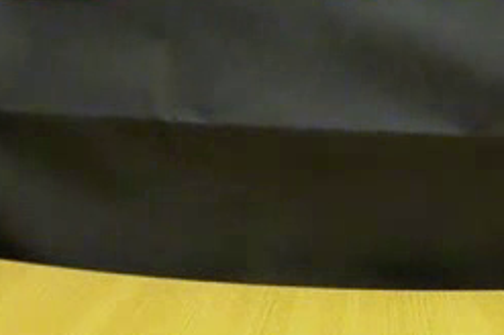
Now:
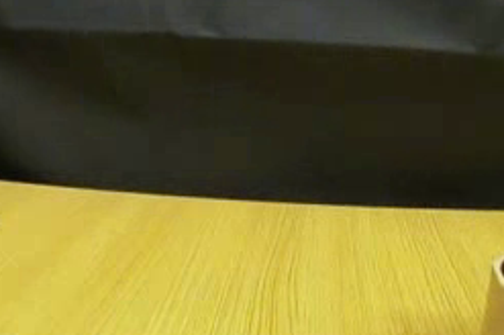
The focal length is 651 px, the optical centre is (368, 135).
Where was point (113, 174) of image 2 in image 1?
[107, 255]
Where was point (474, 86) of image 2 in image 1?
[462, 170]
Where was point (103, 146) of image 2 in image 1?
[96, 227]
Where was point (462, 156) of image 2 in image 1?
[448, 243]
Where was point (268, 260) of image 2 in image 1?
out of view
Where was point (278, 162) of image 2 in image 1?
[270, 244]
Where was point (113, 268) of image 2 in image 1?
out of view
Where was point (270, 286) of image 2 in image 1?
out of view
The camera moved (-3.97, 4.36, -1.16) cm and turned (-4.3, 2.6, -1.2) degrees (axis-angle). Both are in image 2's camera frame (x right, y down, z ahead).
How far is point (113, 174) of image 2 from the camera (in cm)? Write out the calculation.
Match in image 1: (107, 255)
Lens distortion: too large to triangulate
Estimated depth ≈ 65.6 cm
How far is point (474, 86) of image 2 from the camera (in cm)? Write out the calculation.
Match in image 1: (462, 170)
Lens distortion: too large to triangulate
Estimated depth ≈ 65.5 cm
